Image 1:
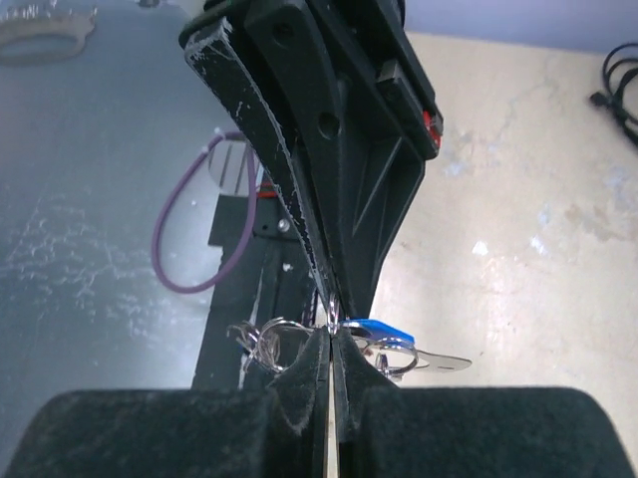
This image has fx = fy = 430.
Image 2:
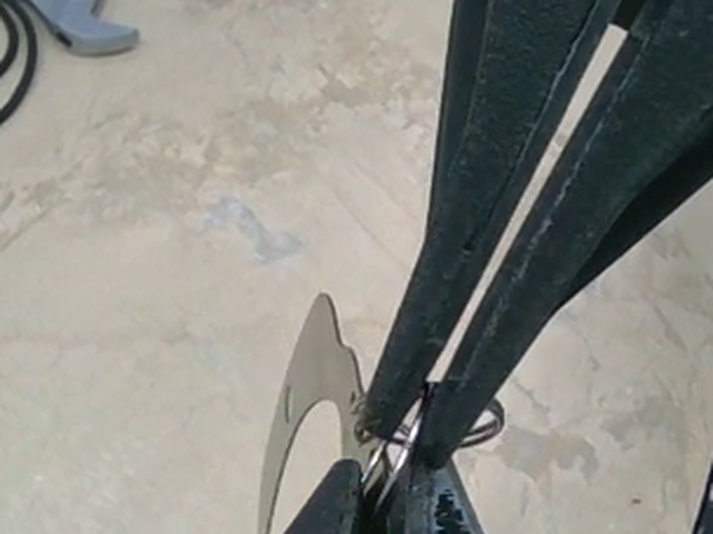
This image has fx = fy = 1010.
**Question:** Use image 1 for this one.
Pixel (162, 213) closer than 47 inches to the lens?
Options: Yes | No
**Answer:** Yes

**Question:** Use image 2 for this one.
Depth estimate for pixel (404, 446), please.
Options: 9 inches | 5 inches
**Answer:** 5 inches

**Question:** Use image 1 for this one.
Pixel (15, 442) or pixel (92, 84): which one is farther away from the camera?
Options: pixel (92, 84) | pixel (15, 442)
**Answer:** pixel (92, 84)

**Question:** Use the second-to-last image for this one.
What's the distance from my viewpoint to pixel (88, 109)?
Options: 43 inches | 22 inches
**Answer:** 22 inches

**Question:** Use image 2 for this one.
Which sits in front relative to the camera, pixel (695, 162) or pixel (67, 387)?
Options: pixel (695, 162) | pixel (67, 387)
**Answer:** pixel (695, 162)

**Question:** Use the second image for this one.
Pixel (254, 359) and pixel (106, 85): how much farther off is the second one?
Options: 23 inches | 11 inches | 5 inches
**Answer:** 5 inches

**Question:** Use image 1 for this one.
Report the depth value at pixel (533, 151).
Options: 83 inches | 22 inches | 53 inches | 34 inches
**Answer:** 22 inches

